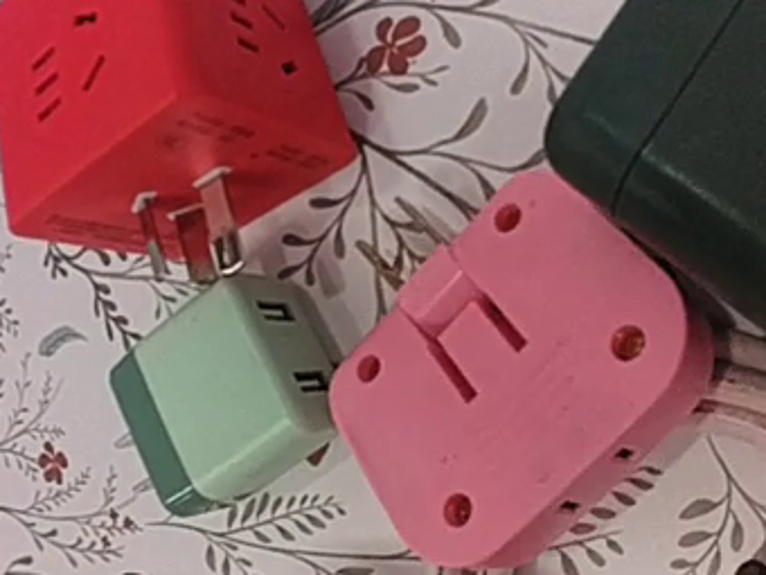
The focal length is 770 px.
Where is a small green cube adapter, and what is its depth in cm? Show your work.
Location: (224, 388)
Edges: (187, 305), (274, 478)
Apparent size = √((274 - 187)² + (478 - 305)²) = 194 px
Actual size ≈ 4.2 cm
Depth = focal length · actual size / apparent size = 770 · 4.2 / 194 = 16.7 cm
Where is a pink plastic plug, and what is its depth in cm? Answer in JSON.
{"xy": [539, 355], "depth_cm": 12.3}
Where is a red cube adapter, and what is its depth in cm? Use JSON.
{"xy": [158, 66], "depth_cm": 12.9}
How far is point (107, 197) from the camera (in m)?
0.148
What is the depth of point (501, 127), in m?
0.164
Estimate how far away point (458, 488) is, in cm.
12.4
